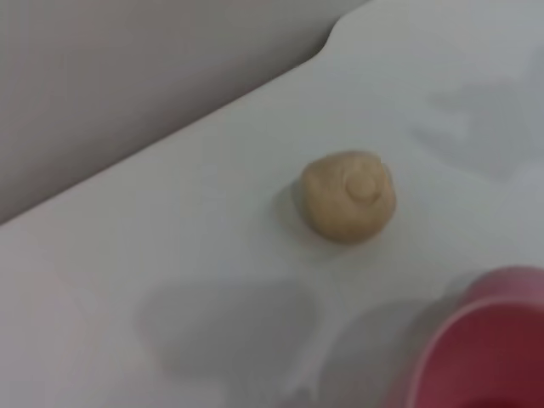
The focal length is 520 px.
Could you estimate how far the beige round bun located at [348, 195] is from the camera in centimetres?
30.0cm
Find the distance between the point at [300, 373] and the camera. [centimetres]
27.6cm
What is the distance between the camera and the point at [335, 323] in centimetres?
29.1cm
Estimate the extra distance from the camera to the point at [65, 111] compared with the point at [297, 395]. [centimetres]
6.0cm
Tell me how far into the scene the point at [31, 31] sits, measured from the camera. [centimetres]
27.8cm
